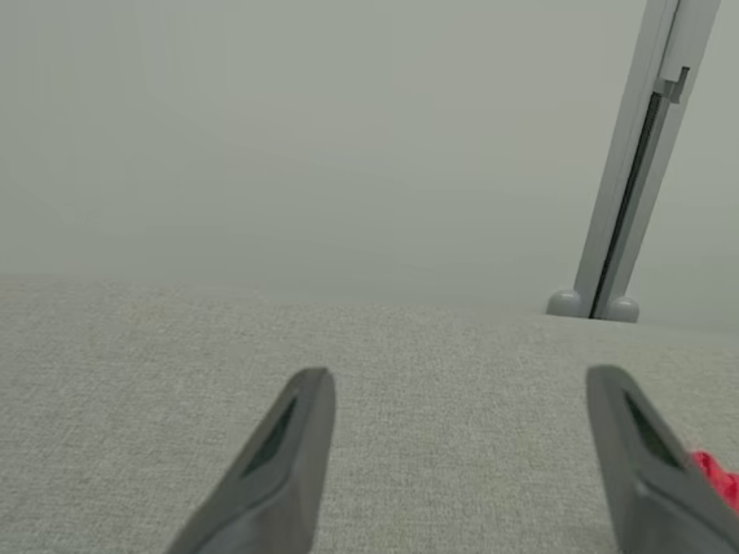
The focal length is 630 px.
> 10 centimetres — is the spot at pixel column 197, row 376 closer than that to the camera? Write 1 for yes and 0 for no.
0
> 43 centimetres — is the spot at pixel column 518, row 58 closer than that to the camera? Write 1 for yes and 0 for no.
0
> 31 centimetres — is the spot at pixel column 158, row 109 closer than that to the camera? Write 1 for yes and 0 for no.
0
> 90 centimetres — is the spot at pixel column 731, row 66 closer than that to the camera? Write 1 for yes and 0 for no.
1
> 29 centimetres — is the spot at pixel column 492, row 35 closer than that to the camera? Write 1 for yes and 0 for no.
0
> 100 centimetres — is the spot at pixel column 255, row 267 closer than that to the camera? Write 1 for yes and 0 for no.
1
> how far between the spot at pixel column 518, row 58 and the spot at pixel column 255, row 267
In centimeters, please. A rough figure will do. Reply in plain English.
Measured point to point, the spot at pixel column 518, row 58 and the spot at pixel column 255, row 267 are 36 centimetres apart.
